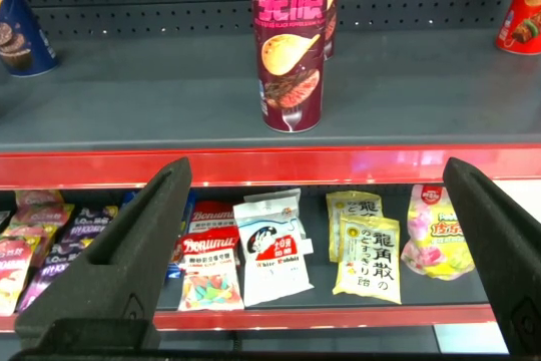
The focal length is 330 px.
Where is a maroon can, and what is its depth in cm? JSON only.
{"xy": [288, 19], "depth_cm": 26.5}
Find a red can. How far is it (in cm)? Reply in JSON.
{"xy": [533, 18], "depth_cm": 44.3}
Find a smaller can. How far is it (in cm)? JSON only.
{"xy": [7, 23], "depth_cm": 41.6}
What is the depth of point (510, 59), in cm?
46.2
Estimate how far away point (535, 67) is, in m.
0.447
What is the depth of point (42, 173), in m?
0.343
